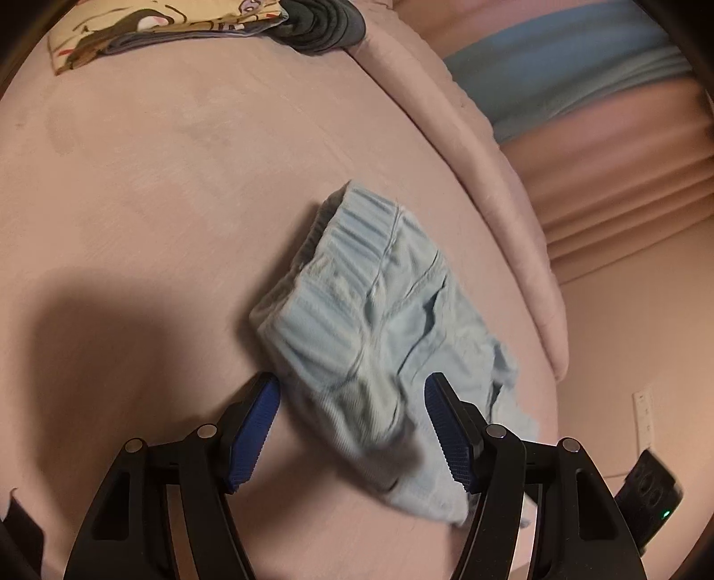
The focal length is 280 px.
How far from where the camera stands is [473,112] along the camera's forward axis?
0.805 meters

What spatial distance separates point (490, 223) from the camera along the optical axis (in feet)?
1.823

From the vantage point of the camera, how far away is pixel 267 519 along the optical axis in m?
0.100

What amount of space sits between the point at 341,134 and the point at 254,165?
0.442ft

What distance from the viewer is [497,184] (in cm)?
51.1

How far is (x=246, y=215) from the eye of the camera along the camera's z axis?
14.5cm

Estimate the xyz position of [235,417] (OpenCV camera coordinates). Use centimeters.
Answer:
(-4.1, 3.8, 8.3)

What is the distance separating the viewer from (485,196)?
0.513 metres

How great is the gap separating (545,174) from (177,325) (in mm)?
1543

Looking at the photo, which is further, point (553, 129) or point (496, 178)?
point (553, 129)

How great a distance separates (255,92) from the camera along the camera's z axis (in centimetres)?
17.3

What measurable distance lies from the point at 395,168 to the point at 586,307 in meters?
1.471

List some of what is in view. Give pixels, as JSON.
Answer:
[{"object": "gathered waistband", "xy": [353, 321]}]

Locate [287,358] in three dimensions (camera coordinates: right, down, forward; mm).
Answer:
(-28, 21, 109)

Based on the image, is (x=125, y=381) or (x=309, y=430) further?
(x=309, y=430)

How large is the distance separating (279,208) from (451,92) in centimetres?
93.3

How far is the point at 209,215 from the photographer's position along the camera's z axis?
0.416 feet

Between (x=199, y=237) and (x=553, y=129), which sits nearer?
(x=199, y=237)
